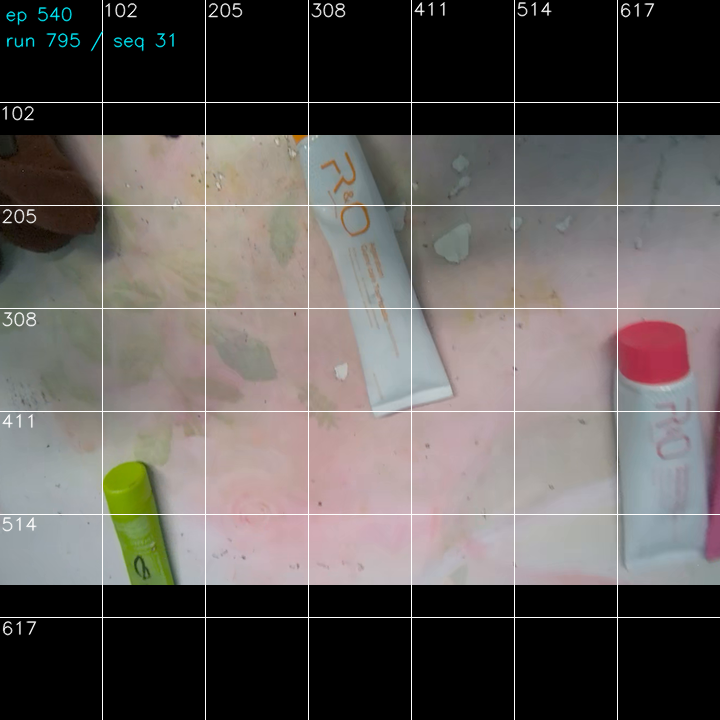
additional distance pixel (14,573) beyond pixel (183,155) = 0.182 meters.
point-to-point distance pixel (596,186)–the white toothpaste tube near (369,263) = 0.115 meters.
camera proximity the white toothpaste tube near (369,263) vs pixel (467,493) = The white toothpaste tube near (369,263).
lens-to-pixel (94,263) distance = 0.228 meters.
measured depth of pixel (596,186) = 0.174 meters.
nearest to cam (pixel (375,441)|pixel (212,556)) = Pixel (375,441).
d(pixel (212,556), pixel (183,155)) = 0.292 meters.
